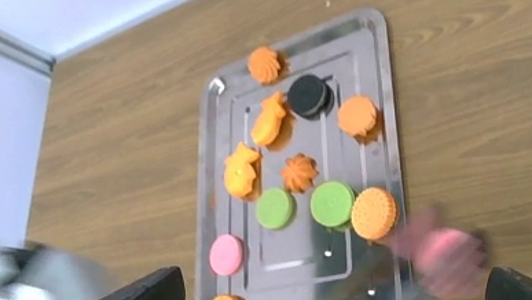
If you cut the photo in half but wanted to keep the orange cookie seen at <358, 114>, which half would you throw away, right or left?
left
Turn the image upside down: which of the orange cookie seen at <358, 114> or the tan-orange cookie seen at <375, 211> would now appear lower?
the orange cookie
